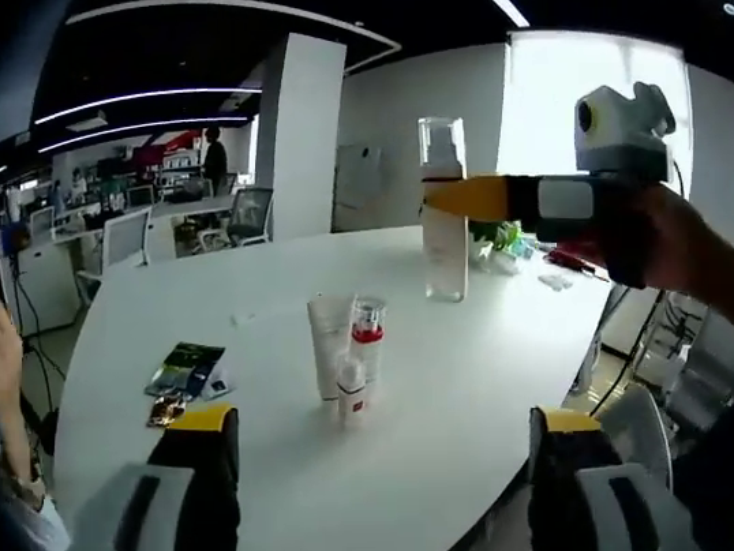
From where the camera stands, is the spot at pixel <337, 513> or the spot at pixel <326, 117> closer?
The spot at pixel <337, 513>
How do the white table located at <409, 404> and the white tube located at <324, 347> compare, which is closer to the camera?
The white tube
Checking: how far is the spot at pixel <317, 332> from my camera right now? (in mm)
337 millimeters
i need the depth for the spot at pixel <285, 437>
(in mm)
338 millimeters
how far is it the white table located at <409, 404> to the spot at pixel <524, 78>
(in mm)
2835 millimeters
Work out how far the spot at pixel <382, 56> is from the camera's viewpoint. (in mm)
2951 millimeters
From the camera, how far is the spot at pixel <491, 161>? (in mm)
2347 millimeters
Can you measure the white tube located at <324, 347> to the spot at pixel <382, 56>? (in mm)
3934 millimeters
